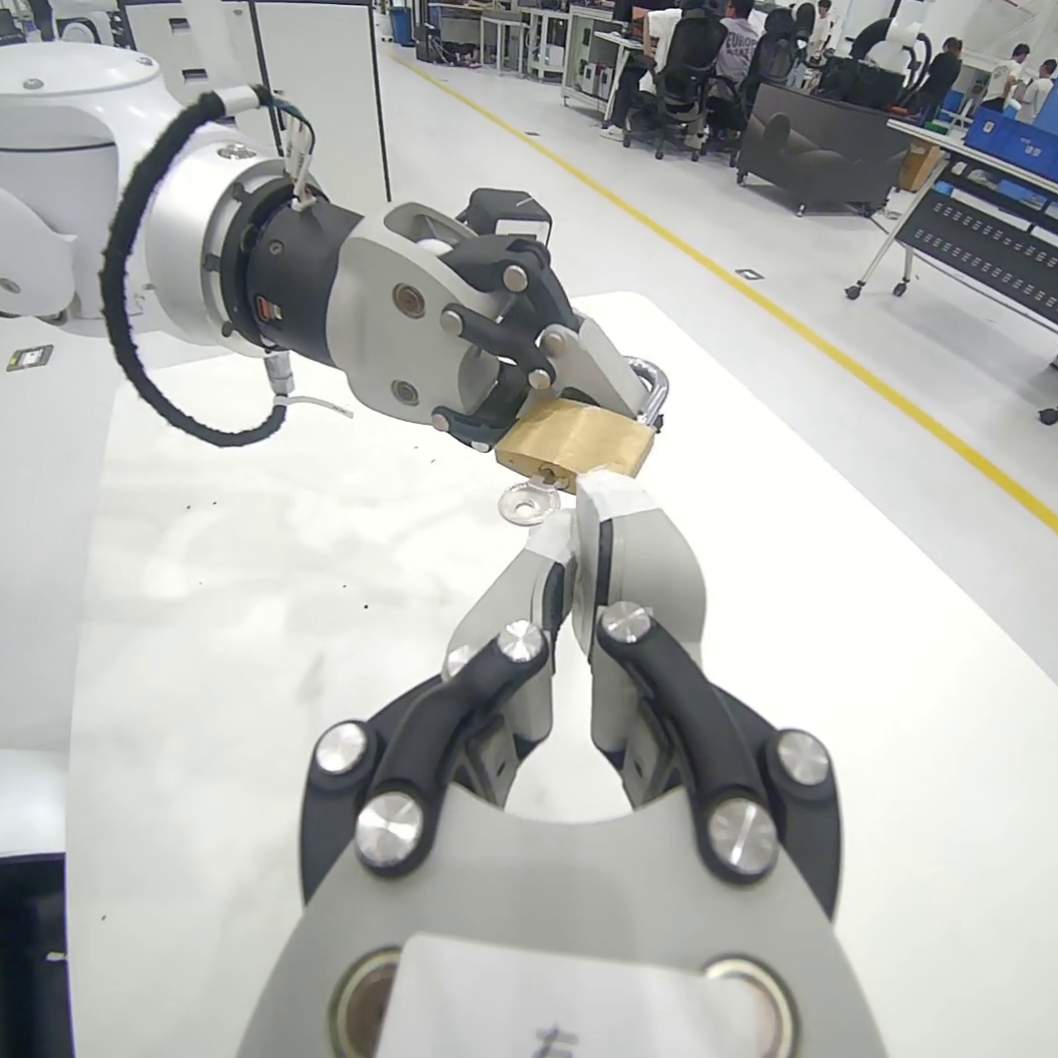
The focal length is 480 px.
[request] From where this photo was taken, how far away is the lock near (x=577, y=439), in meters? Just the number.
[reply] 0.163
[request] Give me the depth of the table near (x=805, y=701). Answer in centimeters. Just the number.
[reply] 30.0
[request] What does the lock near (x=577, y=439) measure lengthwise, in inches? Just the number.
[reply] 1.9
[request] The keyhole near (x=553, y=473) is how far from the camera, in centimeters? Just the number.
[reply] 16.3
